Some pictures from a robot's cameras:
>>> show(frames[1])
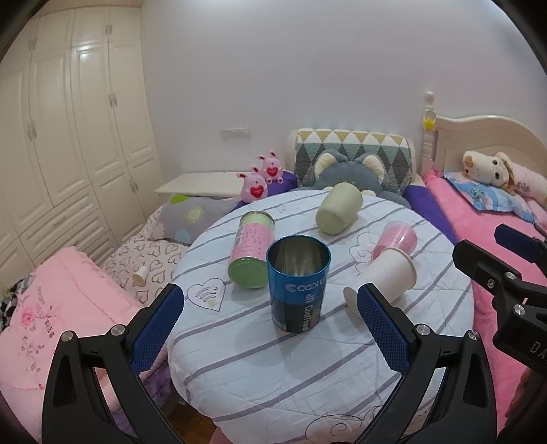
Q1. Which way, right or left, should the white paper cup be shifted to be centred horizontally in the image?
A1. Right.

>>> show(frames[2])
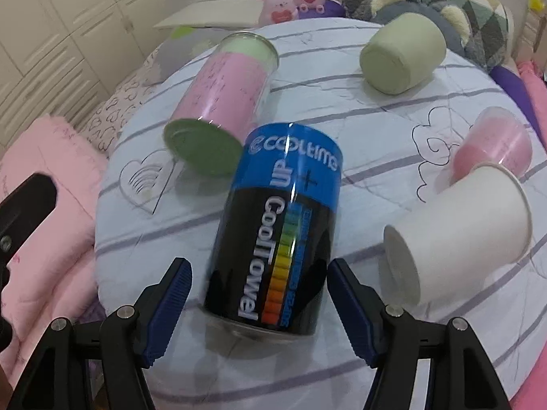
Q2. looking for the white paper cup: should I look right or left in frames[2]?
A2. Right.

